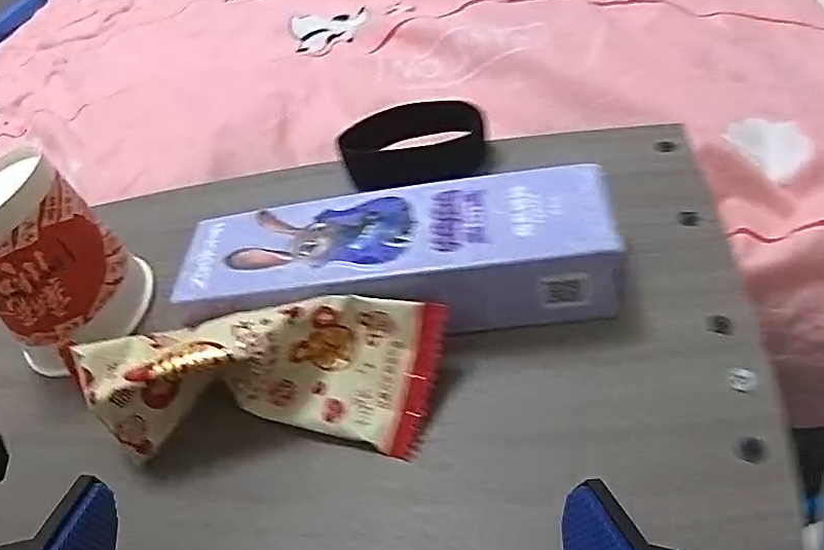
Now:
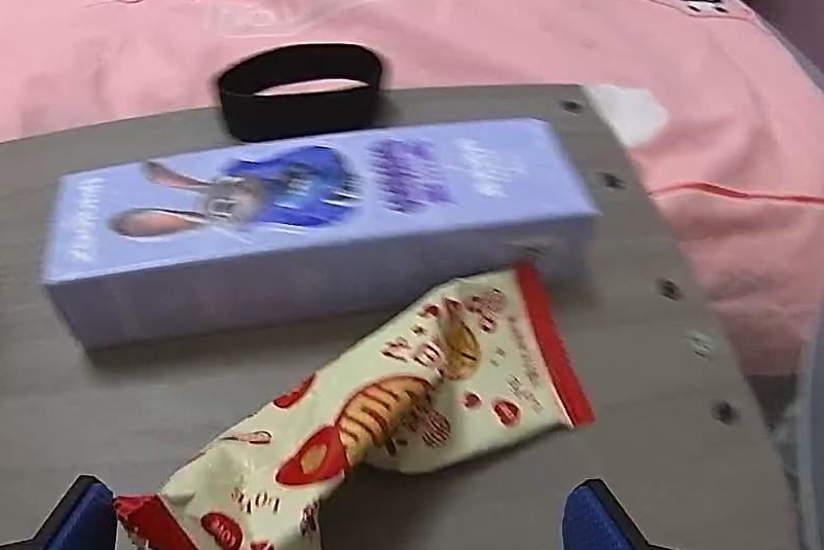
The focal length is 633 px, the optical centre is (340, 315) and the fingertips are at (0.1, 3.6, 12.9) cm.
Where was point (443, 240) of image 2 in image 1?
[473, 276]
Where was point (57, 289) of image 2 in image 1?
[179, 306]
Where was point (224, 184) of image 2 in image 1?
[312, 229]
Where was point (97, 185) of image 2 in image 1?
[221, 229]
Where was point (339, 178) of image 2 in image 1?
[402, 223]
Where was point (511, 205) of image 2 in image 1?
[538, 244]
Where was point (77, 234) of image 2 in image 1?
[199, 266]
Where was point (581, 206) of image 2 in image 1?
[607, 243]
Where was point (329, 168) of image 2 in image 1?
[396, 215]
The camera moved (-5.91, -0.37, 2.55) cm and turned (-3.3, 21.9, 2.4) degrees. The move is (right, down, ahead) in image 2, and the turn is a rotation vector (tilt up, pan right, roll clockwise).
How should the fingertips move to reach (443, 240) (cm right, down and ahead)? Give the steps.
In image 1: (473, 276)
Lens distortion: small
Corrected for the turn = (473, 276) rotated by (3.3, -21.9, -2.4) degrees = (226, 239)
Parallax in x = 226 - 443 = -217 px
Pixels from centre = 226 - 340 = -114 px
Depth = (focal length × move right - pixels from centre × move ahead) / parallax = (633 × (-5.91) - (-114) × 2.55) / (-217) = (-3741.03 - (-290.7)) / (-217) = -3450.33 / (-217) = 15.9 cm
Right of the camera = (x - centre x) × depth / focal length = (443 - 340) × 15.9 / 633 = 2.6 cm
Down from the camera = (y - centre y) × depth / focal length = (240 - 315) × 15.9 / 633 = -1.9 cm
From the fingertips = (right, down, depth) - fingertips = (2.6, -1.9, 15.9) - (0.1, 3.6, 12.9) = (2.5, -5.5, 3.0) cm
If I closed now, would that point be between the fingertips? no
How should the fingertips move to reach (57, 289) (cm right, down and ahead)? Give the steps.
In image 1: (179, 306)
Lens distortion: too large to triangulate
Depth by eye ≈ 15.4 cm
Right of the camera ≈ -7.4 cm
Down from the camera ≈ -0.7 cm
From the fingertips = (right, down, depth) - fingertips = (-7.4, -0.7, 15.4) - (0.1, 3.6, 12.9) = (-7.5, -4.3, 2.5) cm
If I closed now, would that point be between the fingertips? no
